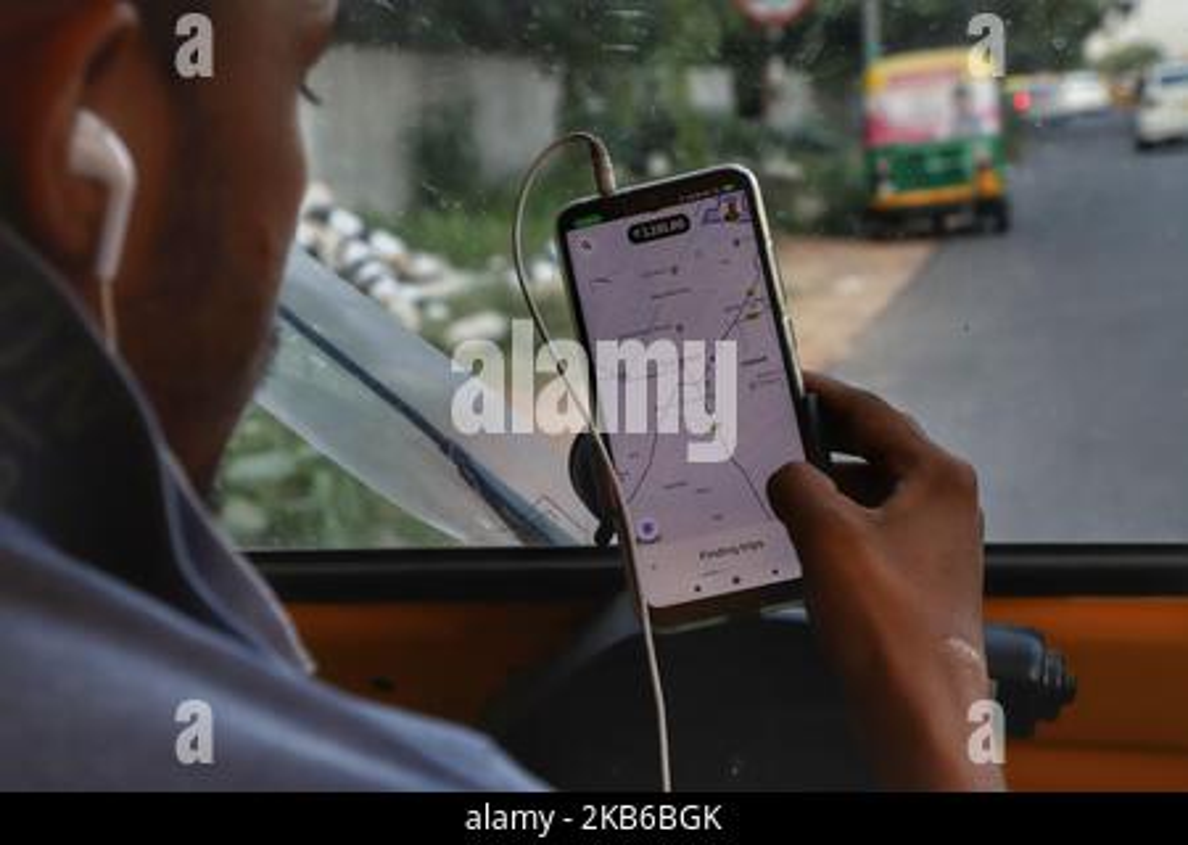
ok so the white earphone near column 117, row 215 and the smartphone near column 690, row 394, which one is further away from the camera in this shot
smartphone
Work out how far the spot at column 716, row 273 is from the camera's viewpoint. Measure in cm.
88.7
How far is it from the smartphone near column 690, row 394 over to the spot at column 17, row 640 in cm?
29.4
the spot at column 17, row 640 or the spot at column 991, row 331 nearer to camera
spot at column 17, row 640
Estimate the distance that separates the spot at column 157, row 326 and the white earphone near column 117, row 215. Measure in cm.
3.6
